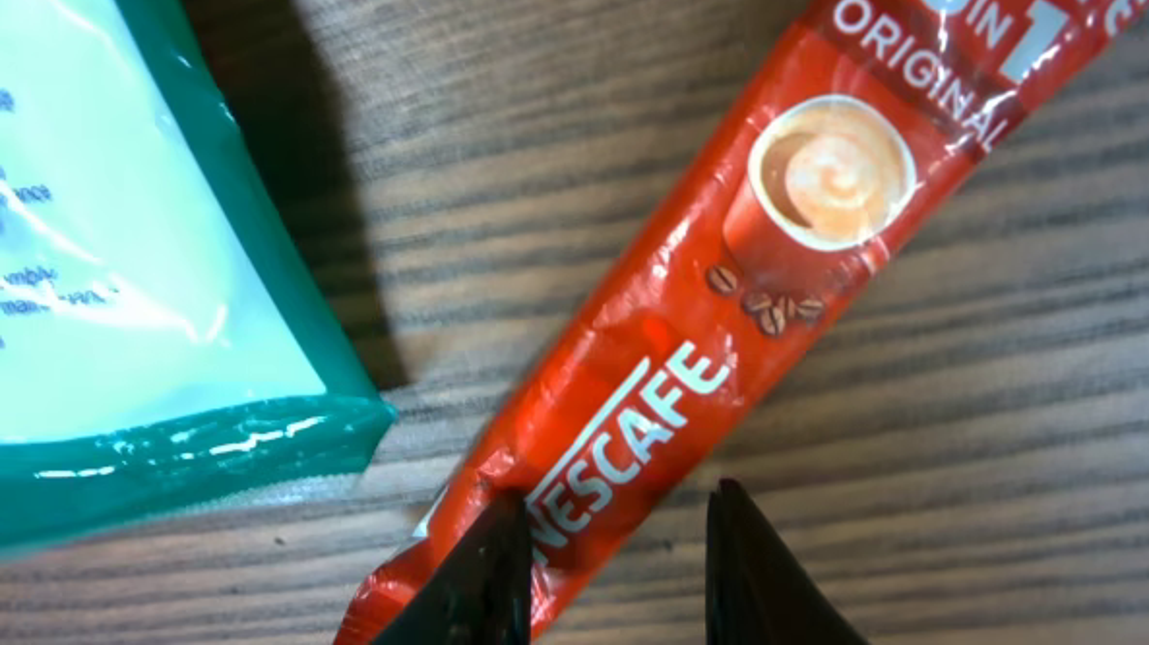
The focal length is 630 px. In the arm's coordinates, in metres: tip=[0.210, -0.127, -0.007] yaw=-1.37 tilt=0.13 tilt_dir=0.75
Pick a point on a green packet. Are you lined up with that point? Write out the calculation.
Green packet: pixel (190, 401)
Where the gripper would land: (614, 519)
Gap right in the picture: about -0.060 m
Gap up in the picture: about 0.019 m
Picture right, in the arm's axes = (cos(yaw), sin(yaw)) = (cos(-1.37), sin(-1.37)) = (0.199, -0.980)
Picture up, in the arm's axes = (-sin(yaw), cos(yaw)) = (0.980, 0.199)
Move = gap right * picture right + gap up * picture up = -0.060 * (0.199, -0.980) + 0.019 * (0.980, 0.199) = (0.007, 0.063) m
Target = tip + move = (0.210, -0.127) + (0.007, 0.063) = (0.217, -0.064) m
Distance to move = sqrt(0.007^2 + 0.063^2) = 0.063 m
Lined up (within 0.02 m)? 0.063 >= 0.02, so no
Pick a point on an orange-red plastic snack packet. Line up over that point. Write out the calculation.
Orange-red plastic snack packet: pixel (944, 33)
Where the gripper would land: (614, 519)
Gap right in the picture: about 0.034 m
Gap up in the picture: about 0.069 m
Picture right, in the arm's axes = (cos(yaw), sin(yaw)) = (cos(-1.37), sin(-1.37)) = (0.199, -0.980)
Picture up, in the arm's axes = (-sin(yaw), cos(yaw)) = (0.980, 0.199)
Move = gap right * picture right + gap up * picture up = 0.034 * (0.199, -0.980) + 0.069 * (0.980, 0.199) = (0.074, -0.020) m
Target = tip + move = (0.210, -0.127) + (0.074, -0.020) = (0.284, -0.147) m
Distance to move = sqrt(0.074^2 + (-0.020)^2) = 0.077 m
Lined up before moving (within 0.02 m)? 0.077 >= 0.02, so no
